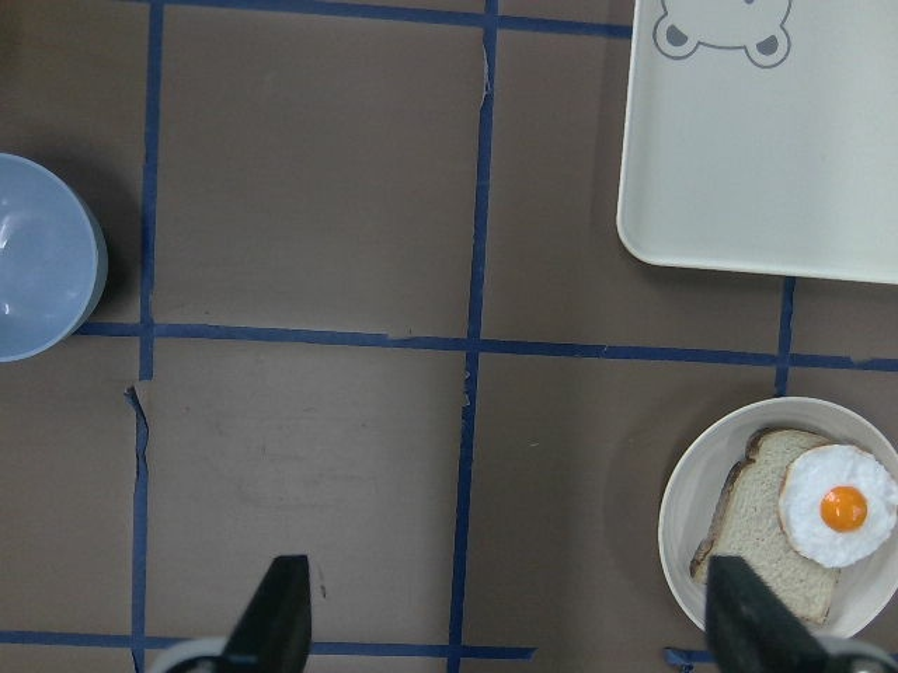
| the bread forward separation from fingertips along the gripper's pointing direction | 318 mm |
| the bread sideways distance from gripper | right by 206 mm |
